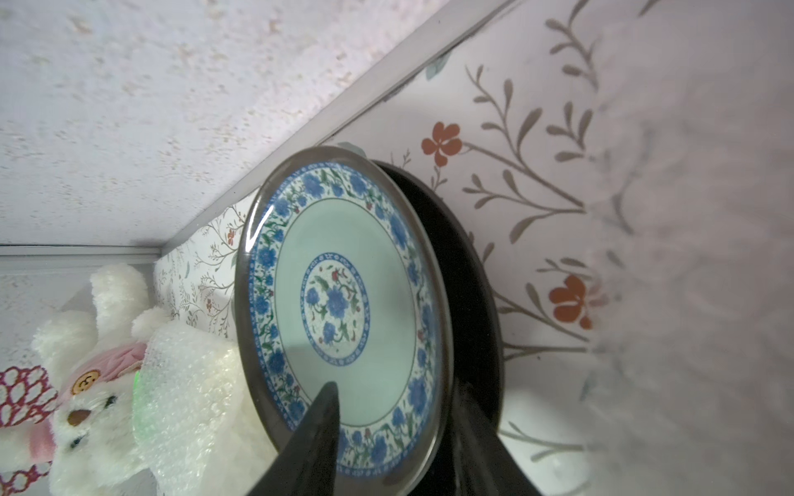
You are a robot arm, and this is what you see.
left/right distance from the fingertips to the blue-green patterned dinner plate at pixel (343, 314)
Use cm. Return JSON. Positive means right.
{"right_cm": -2.7}
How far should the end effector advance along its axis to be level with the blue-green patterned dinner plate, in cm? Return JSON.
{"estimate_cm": 5.2}
